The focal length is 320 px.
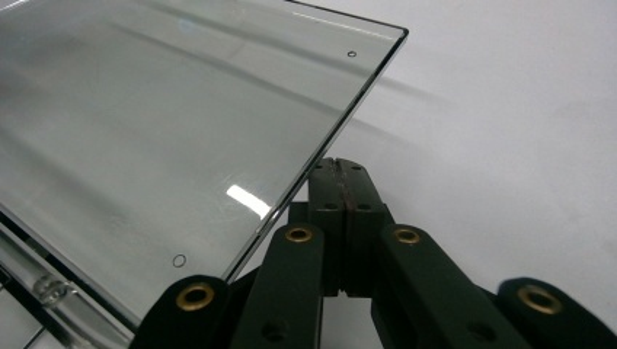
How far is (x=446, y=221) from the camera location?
118 millimetres

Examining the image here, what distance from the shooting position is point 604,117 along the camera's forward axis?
13.9 cm

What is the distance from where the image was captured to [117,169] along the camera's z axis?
12.1 centimetres

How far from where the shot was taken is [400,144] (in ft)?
0.454

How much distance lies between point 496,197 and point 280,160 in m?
0.085

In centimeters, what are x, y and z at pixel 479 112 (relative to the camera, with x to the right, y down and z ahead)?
(7.9, -2.8, 14.5)

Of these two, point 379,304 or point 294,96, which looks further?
point 294,96

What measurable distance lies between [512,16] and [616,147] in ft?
0.312

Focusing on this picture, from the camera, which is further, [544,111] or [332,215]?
[544,111]

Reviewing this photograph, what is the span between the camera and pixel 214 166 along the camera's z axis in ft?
0.387

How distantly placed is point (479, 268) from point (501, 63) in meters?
0.112

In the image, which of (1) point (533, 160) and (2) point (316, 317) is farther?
(1) point (533, 160)

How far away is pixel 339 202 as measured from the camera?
0.077 meters

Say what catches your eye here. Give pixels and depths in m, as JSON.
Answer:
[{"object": "lid", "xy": [181, 109], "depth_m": 0.144}]

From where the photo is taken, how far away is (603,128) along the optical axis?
13.6 centimetres

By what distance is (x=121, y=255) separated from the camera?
0.099m

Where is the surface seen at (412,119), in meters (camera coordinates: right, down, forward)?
(0.048, -0.025, 0.146)

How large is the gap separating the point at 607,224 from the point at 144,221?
6.38 inches
